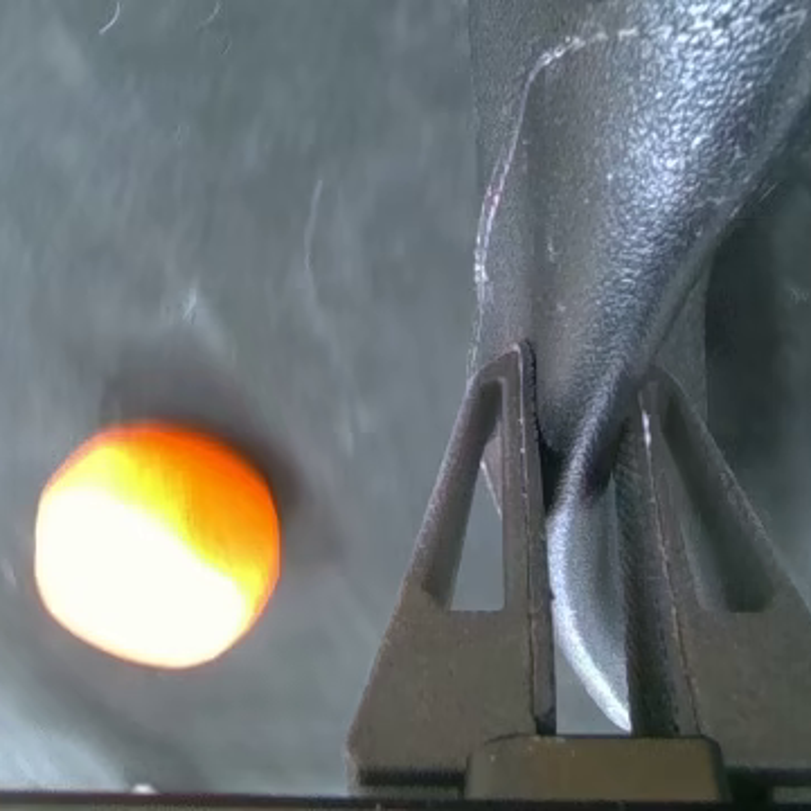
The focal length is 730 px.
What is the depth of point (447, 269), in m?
0.181
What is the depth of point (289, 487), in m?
0.254
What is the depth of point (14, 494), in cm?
29.9
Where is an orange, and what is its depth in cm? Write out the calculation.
Position in the image: (156, 526)
Endpoints: (45, 488), (267, 599)
Size in pixels = sqrt((267 - 45)**2 + (599 - 488)**2) = 248 px
Actual size ~ 7.7 cm
Depth = focal length * actual size / size in pixels = 730 * 7.7 / 248 = 22.7 cm
